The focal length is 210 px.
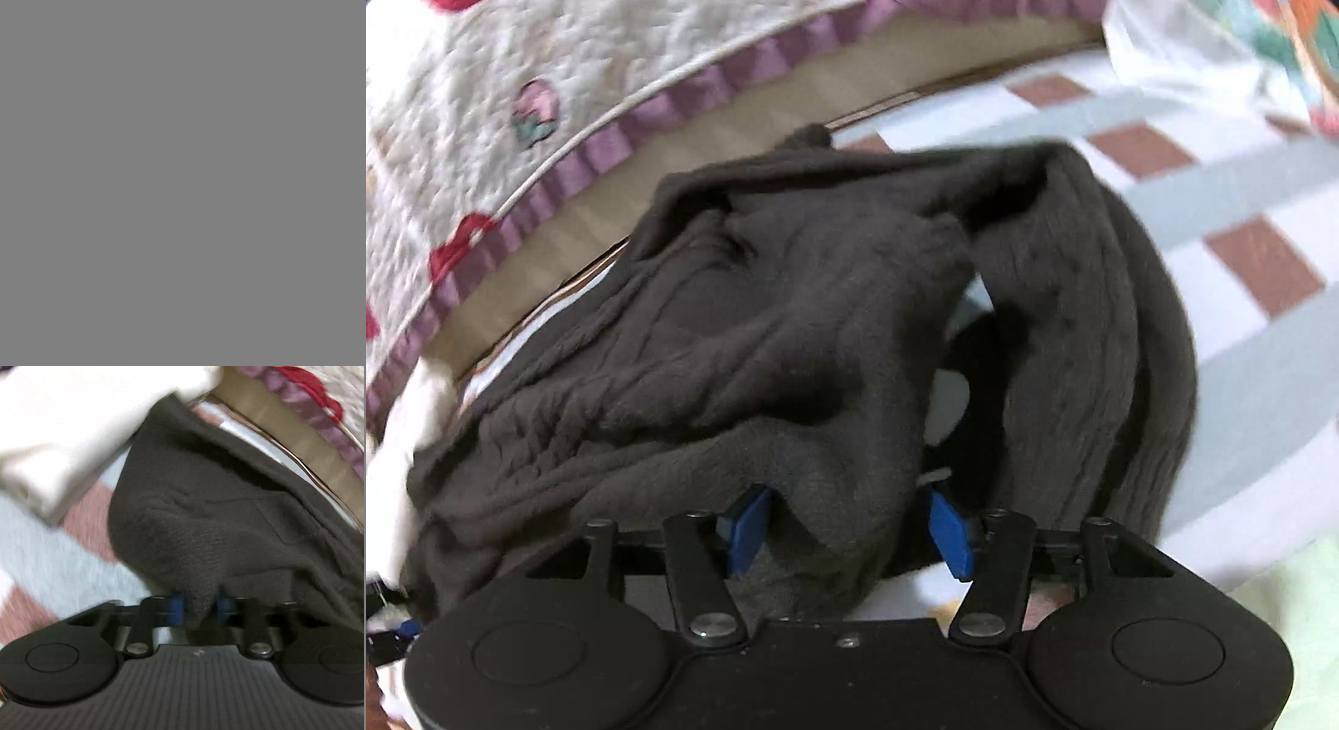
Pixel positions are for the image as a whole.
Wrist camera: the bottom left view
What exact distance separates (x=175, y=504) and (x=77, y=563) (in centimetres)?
9.9

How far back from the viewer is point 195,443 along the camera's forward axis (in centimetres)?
21.3

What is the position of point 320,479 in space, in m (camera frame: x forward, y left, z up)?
(0.394, -0.324, 0.162)

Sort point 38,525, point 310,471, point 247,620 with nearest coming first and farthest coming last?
point 247,620, point 38,525, point 310,471

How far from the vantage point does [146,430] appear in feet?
0.654

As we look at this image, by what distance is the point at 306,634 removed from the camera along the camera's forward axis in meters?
0.061

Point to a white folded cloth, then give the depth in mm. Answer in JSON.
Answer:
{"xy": [50, 430], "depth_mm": 125}

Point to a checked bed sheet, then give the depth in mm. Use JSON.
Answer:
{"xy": [41, 562], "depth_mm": 144}

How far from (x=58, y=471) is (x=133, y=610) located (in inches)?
4.57

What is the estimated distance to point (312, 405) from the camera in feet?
0.904

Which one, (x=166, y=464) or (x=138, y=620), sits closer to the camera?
(x=138, y=620)

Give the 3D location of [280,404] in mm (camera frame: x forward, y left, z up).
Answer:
(312, -193, 290)

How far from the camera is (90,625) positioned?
0.080 meters

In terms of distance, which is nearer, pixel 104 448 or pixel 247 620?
pixel 247 620

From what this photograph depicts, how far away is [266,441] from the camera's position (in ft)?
1.213

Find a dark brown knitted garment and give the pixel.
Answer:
(223, 522)

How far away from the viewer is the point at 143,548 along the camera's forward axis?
159 millimetres

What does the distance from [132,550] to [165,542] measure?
0.032m

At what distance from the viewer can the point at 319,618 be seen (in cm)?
7.2

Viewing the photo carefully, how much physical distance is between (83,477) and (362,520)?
595 mm
